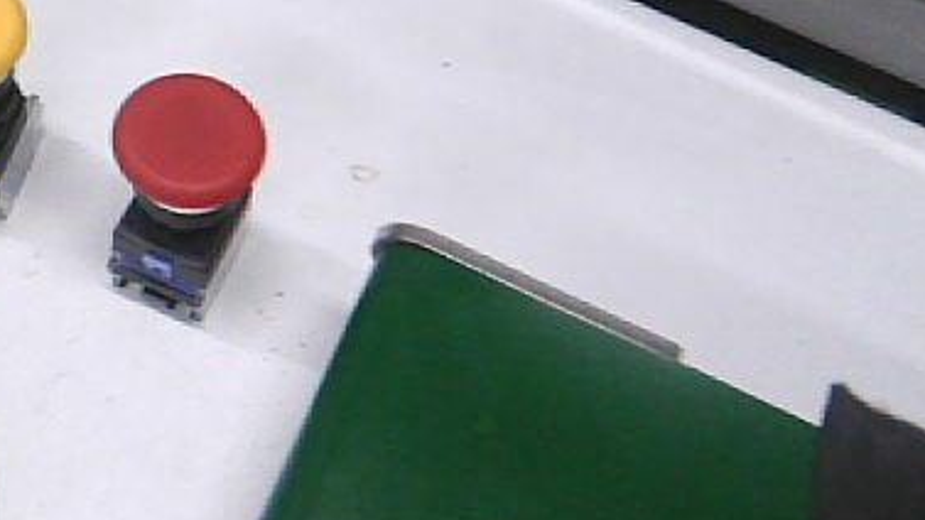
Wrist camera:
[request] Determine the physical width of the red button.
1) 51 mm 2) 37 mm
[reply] 2
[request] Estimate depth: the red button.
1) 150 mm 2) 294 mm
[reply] 2
